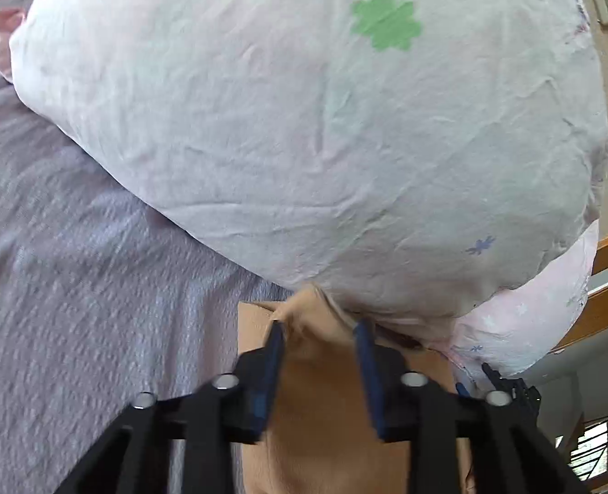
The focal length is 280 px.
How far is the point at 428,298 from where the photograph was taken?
0.618 feet

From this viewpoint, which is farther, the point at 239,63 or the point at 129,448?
the point at 239,63

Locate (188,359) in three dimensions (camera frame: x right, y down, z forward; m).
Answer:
(-0.051, 0.048, 0.108)

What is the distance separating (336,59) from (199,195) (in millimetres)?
72

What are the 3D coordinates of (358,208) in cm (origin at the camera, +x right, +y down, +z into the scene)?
(2.2, -1.6, 11.1)

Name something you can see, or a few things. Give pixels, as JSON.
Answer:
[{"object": "tan garment", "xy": [323, 438]}, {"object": "lavender bed sheet", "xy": [72, 302]}]

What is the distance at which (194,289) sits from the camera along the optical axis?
0.12 meters

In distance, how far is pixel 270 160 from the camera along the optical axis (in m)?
0.10

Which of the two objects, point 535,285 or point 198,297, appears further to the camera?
point 535,285

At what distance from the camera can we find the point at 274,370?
0.09 meters

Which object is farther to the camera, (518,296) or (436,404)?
(518,296)

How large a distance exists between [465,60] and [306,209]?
0.282ft

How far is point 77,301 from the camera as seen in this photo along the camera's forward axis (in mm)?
80

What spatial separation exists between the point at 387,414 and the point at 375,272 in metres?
0.09

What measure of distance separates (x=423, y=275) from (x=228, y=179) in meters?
0.12

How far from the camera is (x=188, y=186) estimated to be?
0.339 feet

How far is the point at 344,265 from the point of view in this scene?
0.461 ft

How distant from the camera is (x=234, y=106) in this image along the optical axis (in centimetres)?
8.1
